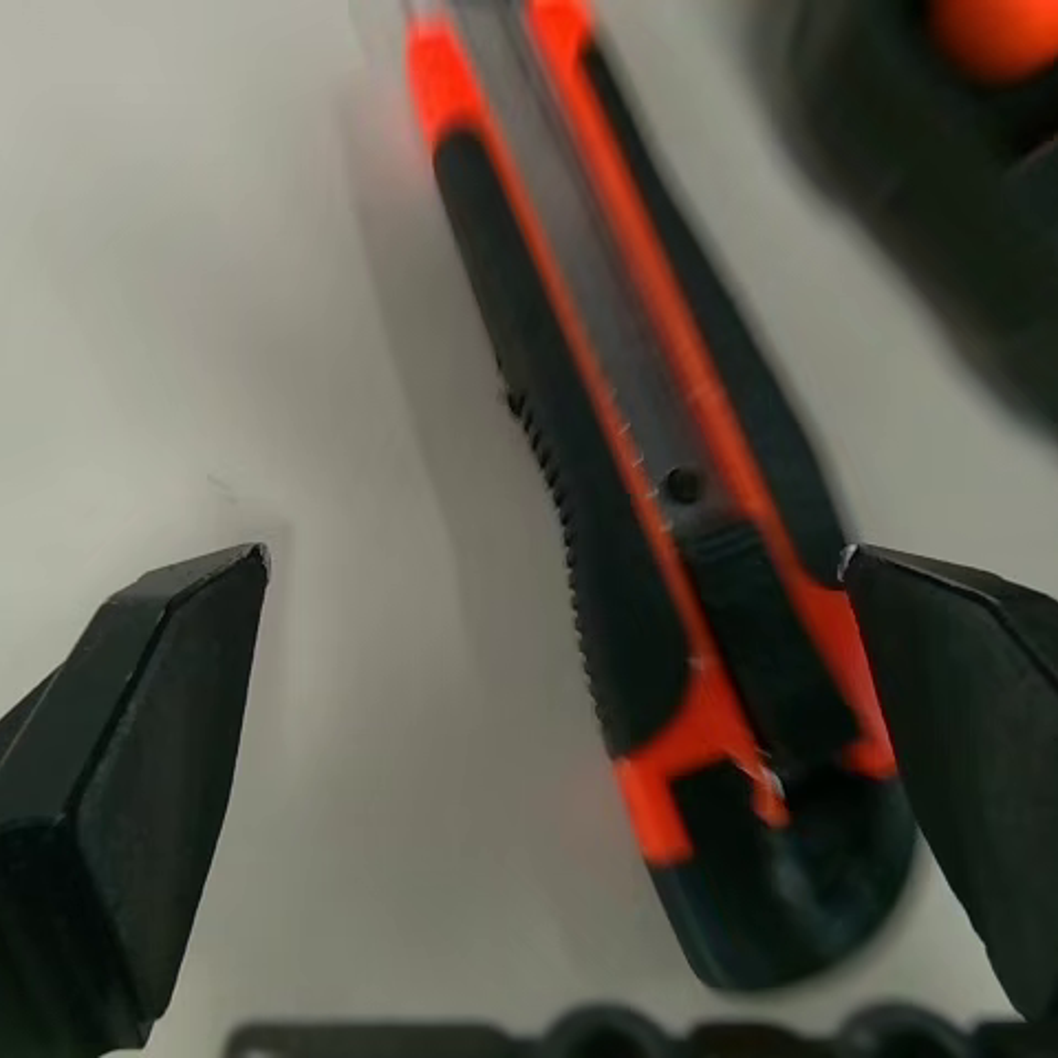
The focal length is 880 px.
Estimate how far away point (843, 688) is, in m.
0.100
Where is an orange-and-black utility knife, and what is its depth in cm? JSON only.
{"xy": [702, 530], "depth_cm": 10.4}
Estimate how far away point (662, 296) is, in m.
0.110
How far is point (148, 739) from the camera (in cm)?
6.8
